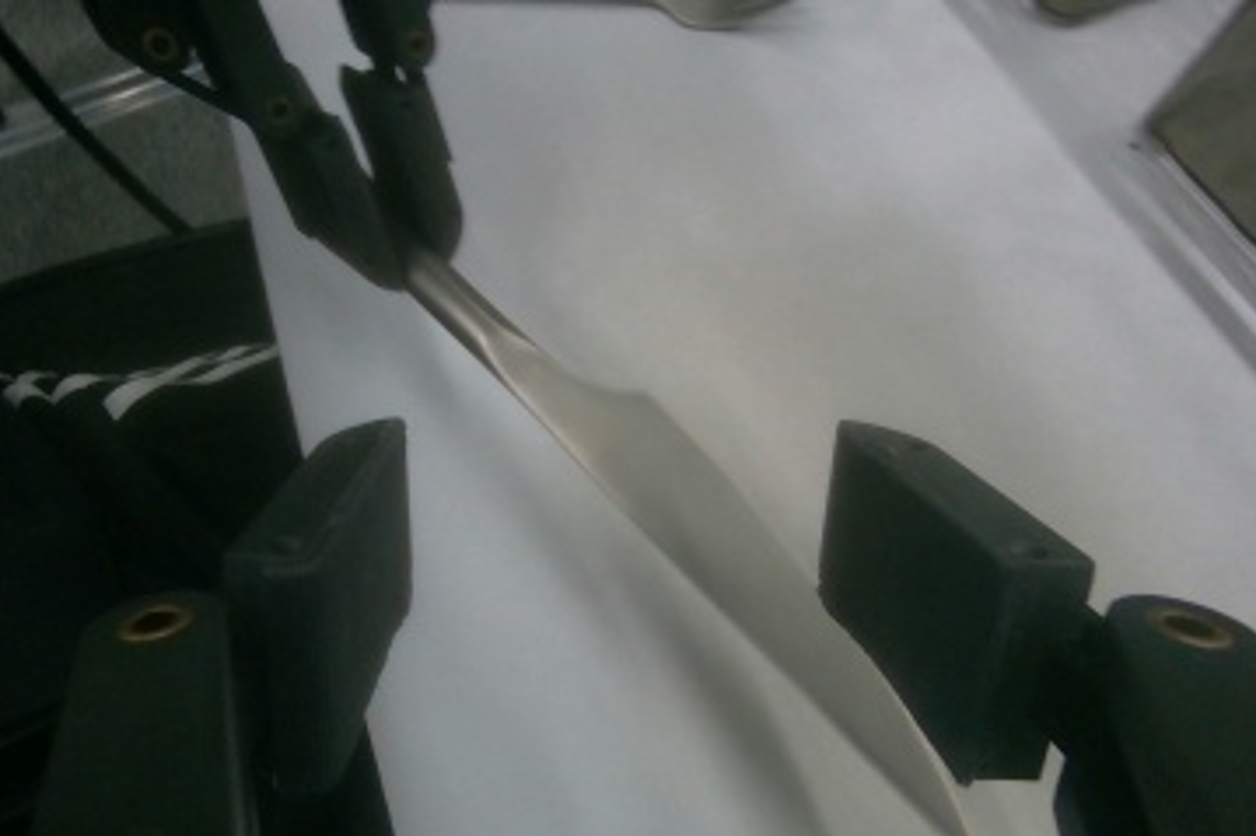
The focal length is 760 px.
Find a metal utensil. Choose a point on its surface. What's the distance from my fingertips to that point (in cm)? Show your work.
Where the fingertips would meet: pixel (608, 464), depth ≈ 11.2 cm
Metal utensil: pixel (614, 428), depth ≈ 20.4 cm
Forward = object depth - fingertip depth = 20.4 - 11.2 = 9.2 cm
Right of the fingertips ≈ 0.9 cm
Down from the fingertips ≈ -0.4 cm
Distance = √(forward² + right² + down²) = √(9.2² + 0.9² + (-0.4)²) = 9.3 cm
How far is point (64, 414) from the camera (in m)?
0.262
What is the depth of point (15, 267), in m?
1.060
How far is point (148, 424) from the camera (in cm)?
26.3
